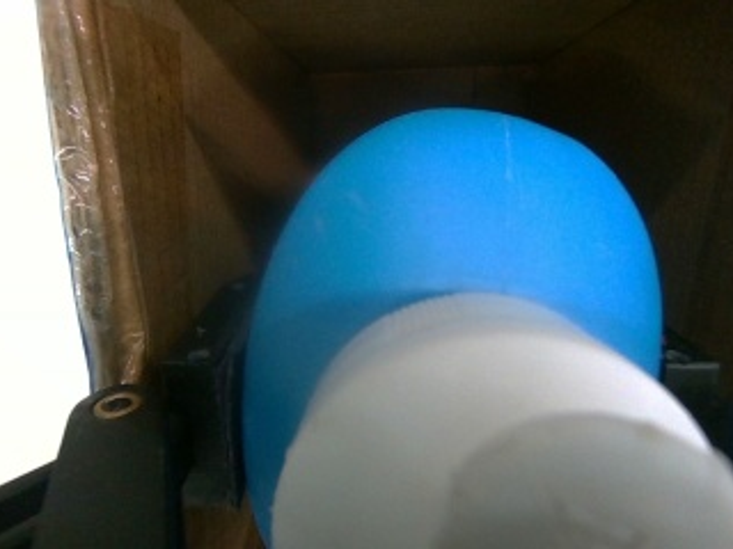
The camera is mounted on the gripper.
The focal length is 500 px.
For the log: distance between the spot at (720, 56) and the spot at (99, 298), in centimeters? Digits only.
11.2
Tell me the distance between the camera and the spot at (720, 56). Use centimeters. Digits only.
9.1
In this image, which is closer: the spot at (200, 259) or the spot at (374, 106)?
spot at (200, 259)
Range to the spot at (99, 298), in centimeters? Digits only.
6.8
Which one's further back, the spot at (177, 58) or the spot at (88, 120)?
spot at (177, 58)
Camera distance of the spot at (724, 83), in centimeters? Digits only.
9.0
